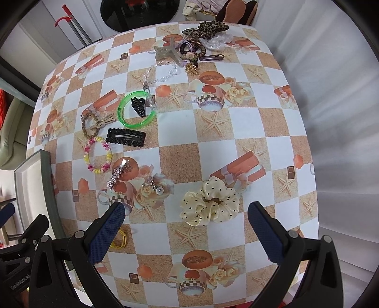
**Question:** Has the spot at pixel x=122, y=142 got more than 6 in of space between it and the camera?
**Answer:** Yes.

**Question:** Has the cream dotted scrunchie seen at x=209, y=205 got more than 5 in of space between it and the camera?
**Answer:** Yes.

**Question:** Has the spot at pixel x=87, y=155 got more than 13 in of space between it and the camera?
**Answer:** No.

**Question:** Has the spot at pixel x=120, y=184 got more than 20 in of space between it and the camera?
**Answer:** No.

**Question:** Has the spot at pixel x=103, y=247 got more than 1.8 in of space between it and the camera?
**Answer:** Yes.

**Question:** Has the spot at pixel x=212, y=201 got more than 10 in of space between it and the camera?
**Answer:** No.

